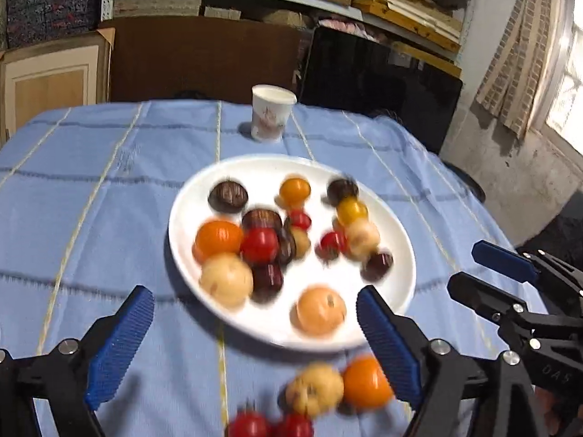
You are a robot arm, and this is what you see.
Q1. If this image were shown on a transparent display and viewed from its front, is the orange at (368, 390) to the left or right of the paper cup?
A1. right

Q2. If the photo were read like a map with north at the top, which of the paper cup or the orange at (368, 390) would be further south?
A2. the orange

Q3. Trimming the image from the top edge downward, which of the paper cup or the orange at (368, 390) stays visible longer?
A3. the orange

Q4. Would the lens need a longer focus distance for the orange at (368, 390) than for the paper cup?
A4. no

Q5. Is the sign of range_to(the paper cup) minus range_to(the orange at (368, 390)) negative or positive?
A5. positive

Q6. After rotating the image 180 degrees, is the paper cup on the right or left of the orange at (368, 390)?
A6. right

